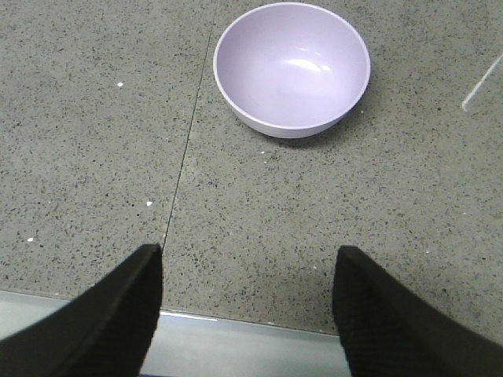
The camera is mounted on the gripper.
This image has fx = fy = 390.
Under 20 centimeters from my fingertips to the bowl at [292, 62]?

no

